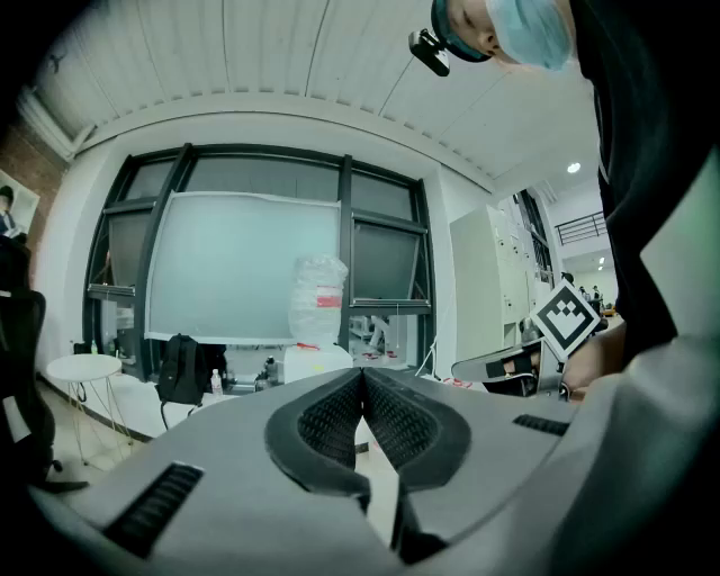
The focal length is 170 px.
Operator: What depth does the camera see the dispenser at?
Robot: About 0.72 m
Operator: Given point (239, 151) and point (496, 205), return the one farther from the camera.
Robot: Point (496, 205)
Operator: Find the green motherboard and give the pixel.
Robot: No green motherboard in view, so I can't say.
